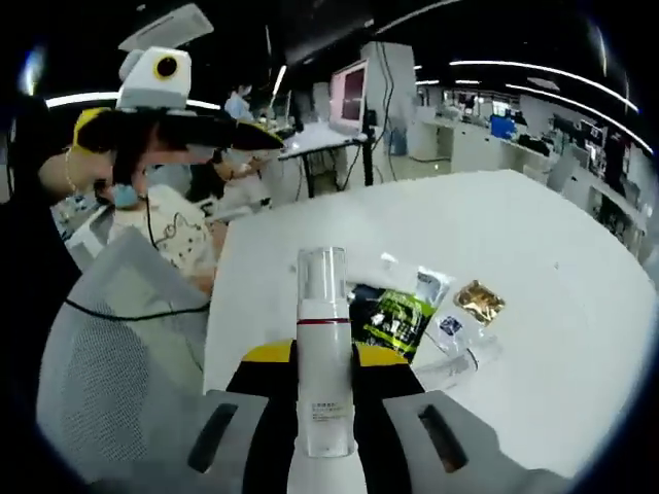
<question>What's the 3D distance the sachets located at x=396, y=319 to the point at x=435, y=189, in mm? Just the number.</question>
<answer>450</answer>
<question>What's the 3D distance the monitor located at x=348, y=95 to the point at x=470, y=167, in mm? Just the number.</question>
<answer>2397</answer>
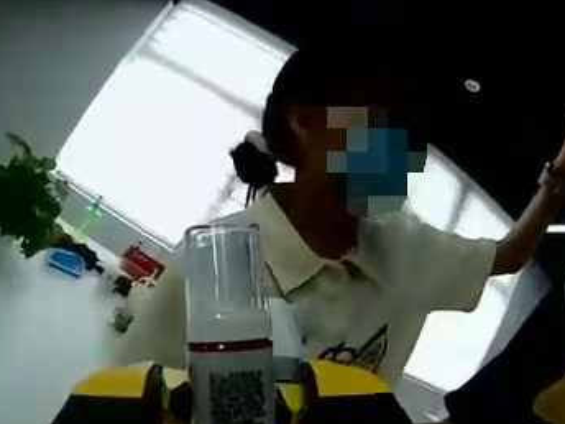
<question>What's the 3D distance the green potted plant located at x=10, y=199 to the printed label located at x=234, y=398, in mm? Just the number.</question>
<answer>912</answer>
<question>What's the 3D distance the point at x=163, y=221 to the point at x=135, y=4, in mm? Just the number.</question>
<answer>1810</answer>
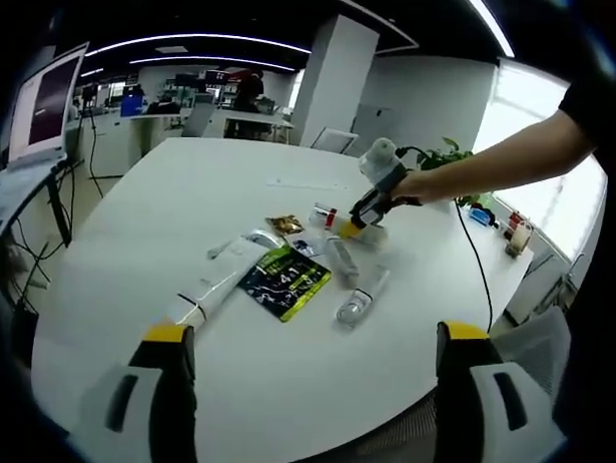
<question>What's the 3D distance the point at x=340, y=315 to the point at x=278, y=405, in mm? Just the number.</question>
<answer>138</answer>
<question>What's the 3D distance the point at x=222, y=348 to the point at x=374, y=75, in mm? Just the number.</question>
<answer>4486</answer>
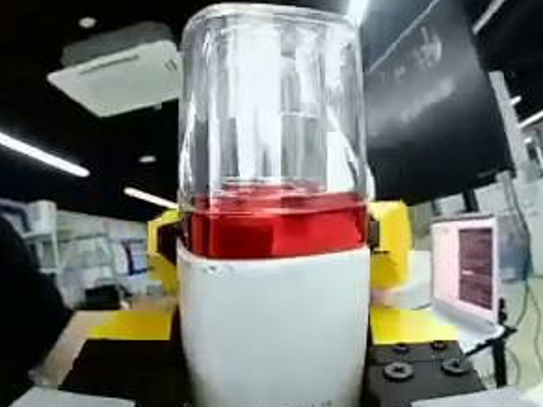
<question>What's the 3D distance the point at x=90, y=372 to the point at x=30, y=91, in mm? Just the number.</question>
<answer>3561</answer>
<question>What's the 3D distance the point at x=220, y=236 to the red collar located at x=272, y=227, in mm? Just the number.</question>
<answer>10</answer>
